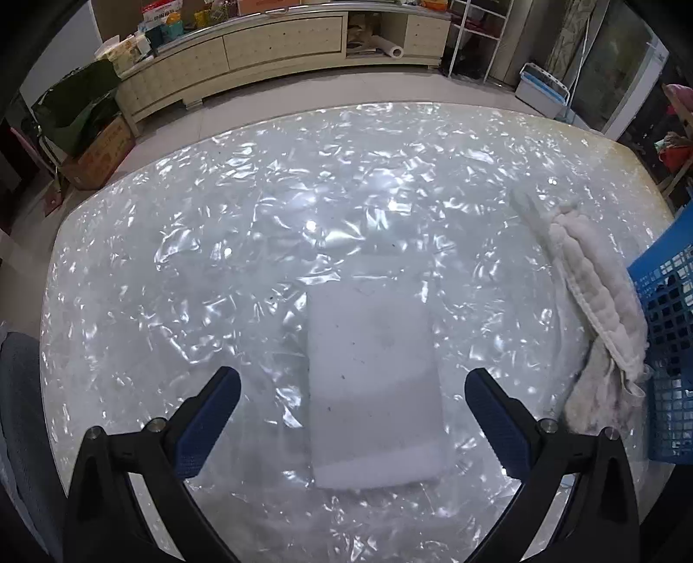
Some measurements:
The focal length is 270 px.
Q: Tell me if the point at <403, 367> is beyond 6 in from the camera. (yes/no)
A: No
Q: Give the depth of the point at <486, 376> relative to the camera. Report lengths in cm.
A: It's roughly 9.3 cm from the lens.
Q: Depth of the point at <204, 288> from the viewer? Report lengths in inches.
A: 5.6 in from the camera.
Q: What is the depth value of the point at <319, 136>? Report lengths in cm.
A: 19.2 cm from the camera.
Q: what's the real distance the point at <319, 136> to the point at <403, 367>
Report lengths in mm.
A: Best guess: 186 mm.
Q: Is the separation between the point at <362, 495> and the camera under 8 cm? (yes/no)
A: No
